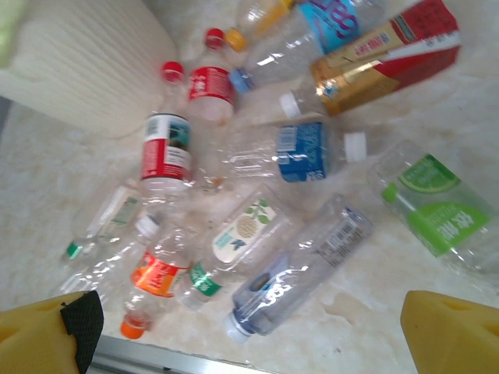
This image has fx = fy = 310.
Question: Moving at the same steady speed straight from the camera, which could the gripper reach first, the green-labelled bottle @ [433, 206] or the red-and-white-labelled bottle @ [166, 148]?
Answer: the green-labelled bottle

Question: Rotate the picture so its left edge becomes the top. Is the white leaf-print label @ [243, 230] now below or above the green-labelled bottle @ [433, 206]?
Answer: above

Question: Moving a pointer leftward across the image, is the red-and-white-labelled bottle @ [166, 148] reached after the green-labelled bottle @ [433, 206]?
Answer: yes

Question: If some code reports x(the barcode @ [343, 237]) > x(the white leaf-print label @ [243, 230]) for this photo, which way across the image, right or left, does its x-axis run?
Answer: right

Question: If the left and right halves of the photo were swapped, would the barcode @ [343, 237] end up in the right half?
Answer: no

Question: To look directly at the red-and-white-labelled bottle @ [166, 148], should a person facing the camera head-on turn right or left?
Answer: right

